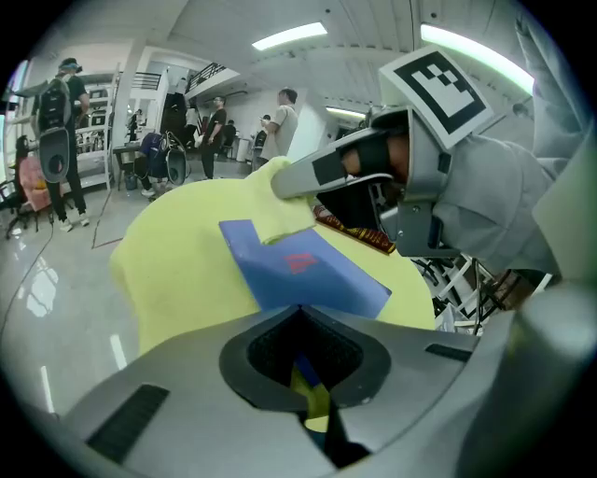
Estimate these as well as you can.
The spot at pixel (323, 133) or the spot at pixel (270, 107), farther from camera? the spot at pixel (323, 133)
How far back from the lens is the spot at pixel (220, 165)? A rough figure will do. approx. 11 ft
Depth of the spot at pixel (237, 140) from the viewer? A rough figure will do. approx. 13 ft
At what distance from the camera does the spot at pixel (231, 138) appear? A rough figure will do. approx. 12 ft
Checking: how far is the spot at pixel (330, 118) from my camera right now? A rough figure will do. approx. 13 ft
